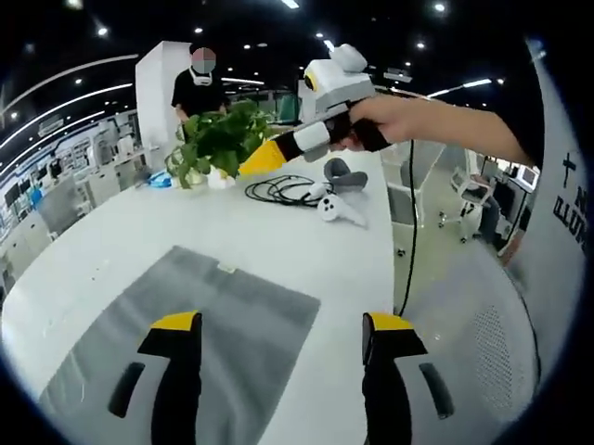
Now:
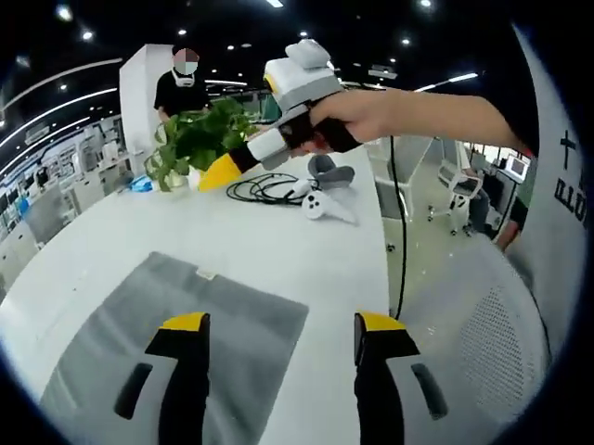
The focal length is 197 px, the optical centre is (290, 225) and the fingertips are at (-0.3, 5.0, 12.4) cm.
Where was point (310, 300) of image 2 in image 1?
[322, 296]
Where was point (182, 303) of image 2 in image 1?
[203, 294]
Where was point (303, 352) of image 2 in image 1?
[314, 343]
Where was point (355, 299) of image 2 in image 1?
[362, 298]
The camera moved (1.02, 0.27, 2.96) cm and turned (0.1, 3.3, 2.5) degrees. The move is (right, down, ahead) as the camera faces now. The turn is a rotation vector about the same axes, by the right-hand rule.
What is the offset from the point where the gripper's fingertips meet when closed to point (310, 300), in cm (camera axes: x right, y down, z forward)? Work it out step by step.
In image 1: (322, 296)
Lens distortion: small
With the camera's turn undone = (322, 296) rotated by (-0.1, -3.3, -2.5) degrees = (314, 295)
Shift in y = 295 - 300 = -5 px, too small to triangulate
Depth ~ 26.8 cm
Right of the camera ~ 2.9 cm
Down from the camera ~ 10.9 cm
From the fingertips = (right, down, depth) - fingertips = (2.9, 10.9, 26.8) - (-0.3, 5.0, 12.4) = (3.2, 5.9, 14.4) cm
Between the fingers? no
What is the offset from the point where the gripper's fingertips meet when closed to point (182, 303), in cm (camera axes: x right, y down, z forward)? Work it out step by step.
In image 1: (203, 294)
Lens distortion: too large to triangulate
Depth ~ 25.3 cm
Right of the camera ~ -16.6 cm
Down from the camera ~ 12.0 cm
From the fingertips = (right, down, depth) - fingertips = (-16.6, 12.0, 25.3) - (-0.3, 5.0, 12.4) = (-16.3, 7.0, 12.9) cm
Between the fingers? no
